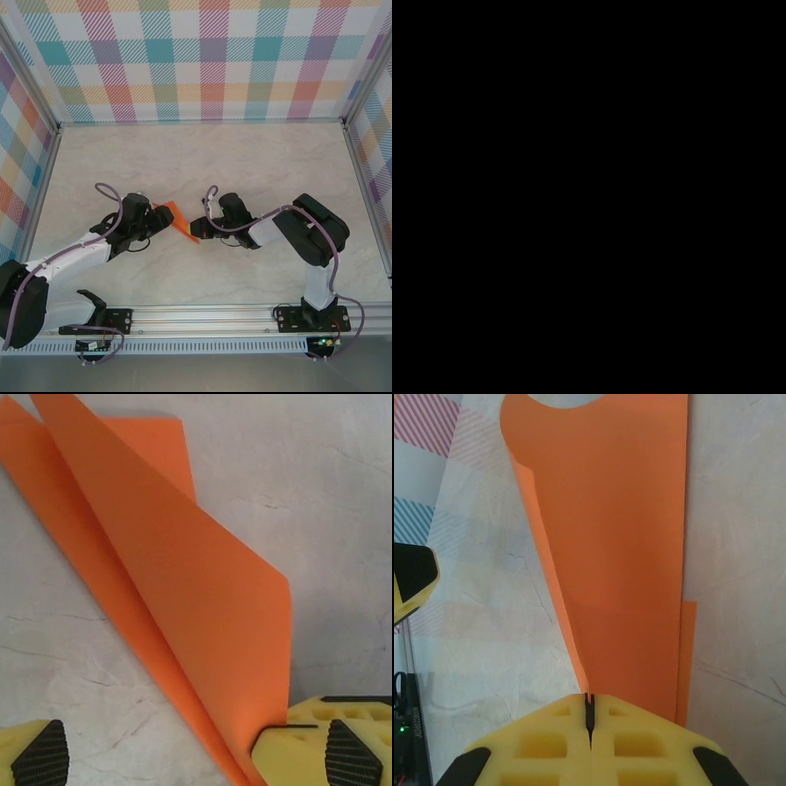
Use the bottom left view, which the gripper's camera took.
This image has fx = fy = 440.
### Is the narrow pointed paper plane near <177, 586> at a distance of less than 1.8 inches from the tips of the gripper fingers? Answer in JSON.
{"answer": false}

